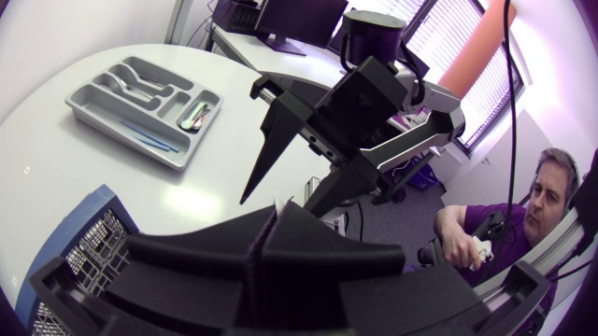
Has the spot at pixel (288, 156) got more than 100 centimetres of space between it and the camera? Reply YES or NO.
NO
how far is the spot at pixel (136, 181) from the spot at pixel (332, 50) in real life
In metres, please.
About 2.235 metres.
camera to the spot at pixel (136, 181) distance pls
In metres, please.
About 0.317 metres from the camera.
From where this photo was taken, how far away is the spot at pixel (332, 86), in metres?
Depth: 1.218 metres.
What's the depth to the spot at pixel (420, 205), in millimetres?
Depth: 2208 millimetres.
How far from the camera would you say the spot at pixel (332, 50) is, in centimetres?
It's 208.1 centimetres away.
